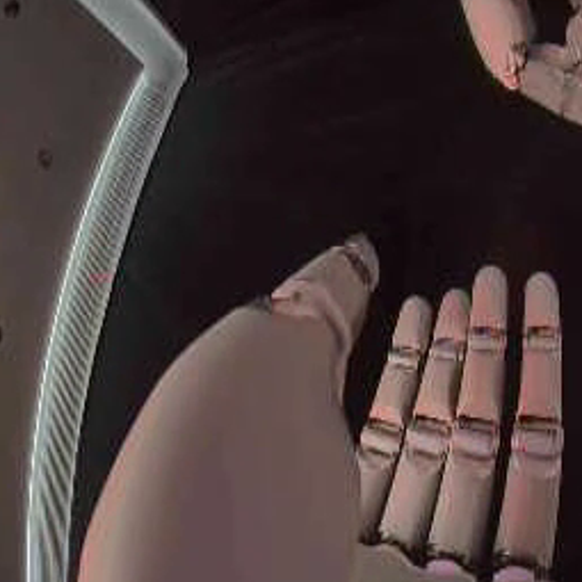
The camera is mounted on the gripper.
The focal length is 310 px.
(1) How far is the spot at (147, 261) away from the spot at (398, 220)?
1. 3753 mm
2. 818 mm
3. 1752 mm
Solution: 2
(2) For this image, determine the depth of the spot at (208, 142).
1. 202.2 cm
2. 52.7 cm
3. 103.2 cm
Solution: 3
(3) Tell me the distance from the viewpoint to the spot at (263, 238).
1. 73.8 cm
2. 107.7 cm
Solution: 1
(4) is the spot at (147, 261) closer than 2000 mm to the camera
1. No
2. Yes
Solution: 2
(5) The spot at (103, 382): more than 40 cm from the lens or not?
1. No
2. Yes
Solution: 2
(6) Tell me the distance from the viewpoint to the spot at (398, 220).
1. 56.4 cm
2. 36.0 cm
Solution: 1
